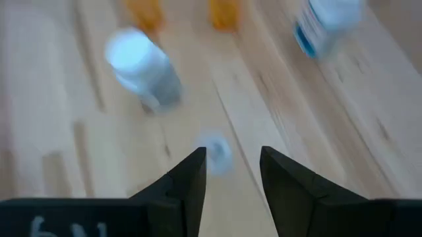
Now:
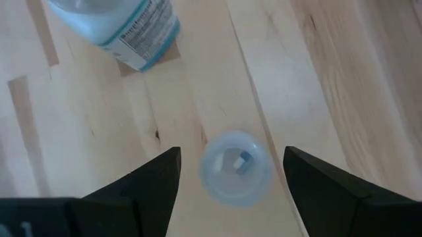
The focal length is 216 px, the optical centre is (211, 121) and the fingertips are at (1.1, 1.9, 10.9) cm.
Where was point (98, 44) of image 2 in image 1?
[139, 93]
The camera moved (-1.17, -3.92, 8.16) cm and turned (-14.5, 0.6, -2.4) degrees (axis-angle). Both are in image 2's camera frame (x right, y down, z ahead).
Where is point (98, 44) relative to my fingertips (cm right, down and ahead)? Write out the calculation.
Match in image 1: (139, 93)
Lens distortion: small
Without the rotation = (139, 93) rotated by (14.5, -0.6, 2.4) degrees = (134, 31)
Shift in x = 134 − 98 = 36 px
Pixels from centre = 134 − 211 = -77 px
Depth = (focal length × move right − pixels from centre × move ahead) ÷ shift = (216 × (-1.17) − (-77) × 8.16) ÷ 36 = (-252.72 − (-628.32)) ÷ 36 = 375.6 ÷ 36 = 10.4 cm
Right of the camera = (x − centre x) × depth ÷ focal length = (98 − 211) × 10.4 ÷ 216 = -5.4 cm
Down from the camera = (y − centre y) × depth ÷ focal length = (44 − 121) × 10.4 ÷ 216 = -3.7 cm
From the fingertips = (right, down, depth) − fingertips = (-5.4, -3.7, 10.4) − (1.1, 1.9, 10.9) = (-6.5, -5.6, -0.5) cm
Between the fingers? no
